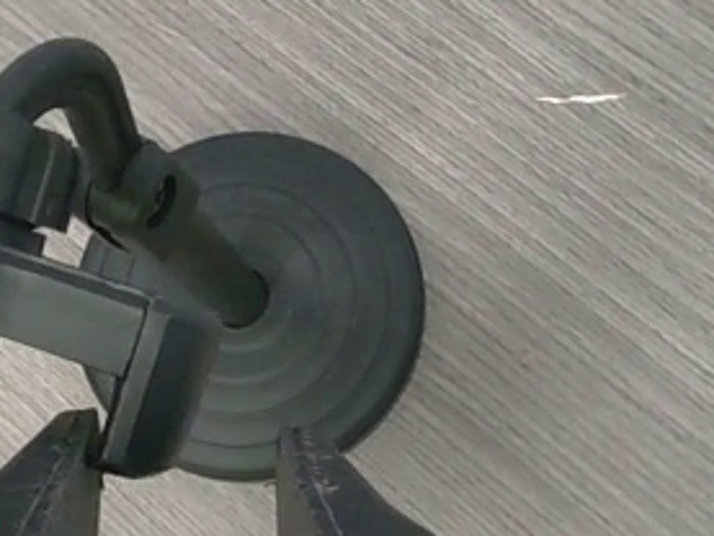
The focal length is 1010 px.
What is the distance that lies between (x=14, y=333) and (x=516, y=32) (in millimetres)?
254

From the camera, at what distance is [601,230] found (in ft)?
1.07

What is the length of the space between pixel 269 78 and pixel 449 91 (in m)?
0.06

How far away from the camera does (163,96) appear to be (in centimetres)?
34.2

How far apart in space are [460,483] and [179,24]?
0.586 ft

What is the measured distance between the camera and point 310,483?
113mm

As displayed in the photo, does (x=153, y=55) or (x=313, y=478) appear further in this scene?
(x=153, y=55)

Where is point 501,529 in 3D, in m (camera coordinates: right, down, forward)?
(0.043, 0.079, 0.310)

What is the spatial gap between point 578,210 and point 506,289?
0.109 ft

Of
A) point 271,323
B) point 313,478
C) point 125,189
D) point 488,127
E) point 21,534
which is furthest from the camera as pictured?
point 488,127

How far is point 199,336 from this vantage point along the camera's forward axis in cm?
12.2

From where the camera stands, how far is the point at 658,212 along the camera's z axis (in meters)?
0.33

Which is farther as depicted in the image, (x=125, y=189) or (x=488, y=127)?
(x=488, y=127)

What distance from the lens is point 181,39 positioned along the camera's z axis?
1.133 feet

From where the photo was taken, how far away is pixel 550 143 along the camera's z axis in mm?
332

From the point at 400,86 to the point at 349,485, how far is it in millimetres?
240

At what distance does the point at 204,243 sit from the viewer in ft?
0.76

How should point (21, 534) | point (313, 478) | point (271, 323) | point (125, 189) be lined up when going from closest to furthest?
point (21, 534)
point (313, 478)
point (125, 189)
point (271, 323)

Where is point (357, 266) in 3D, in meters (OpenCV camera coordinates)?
(-0.001, 0.000, 0.313)

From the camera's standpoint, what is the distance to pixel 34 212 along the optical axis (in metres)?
0.13

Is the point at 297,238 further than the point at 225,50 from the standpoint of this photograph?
No

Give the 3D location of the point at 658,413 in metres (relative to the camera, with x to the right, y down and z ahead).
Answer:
(0.088, 0.044, 0.314)

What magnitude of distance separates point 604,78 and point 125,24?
6.27 inches
